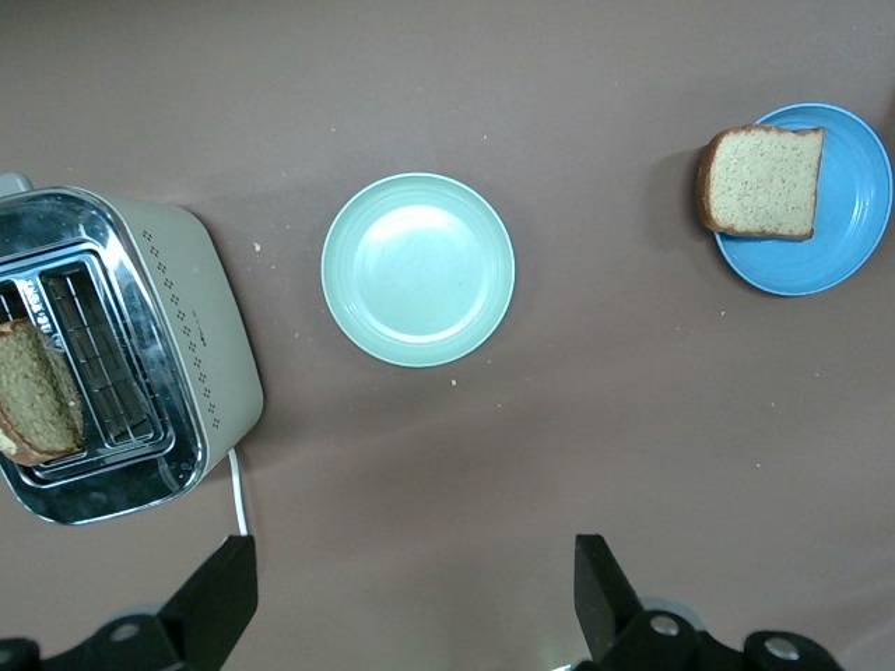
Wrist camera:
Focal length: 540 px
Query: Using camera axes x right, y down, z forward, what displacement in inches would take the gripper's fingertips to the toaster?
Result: [-9.0, -4.1, 8.9]
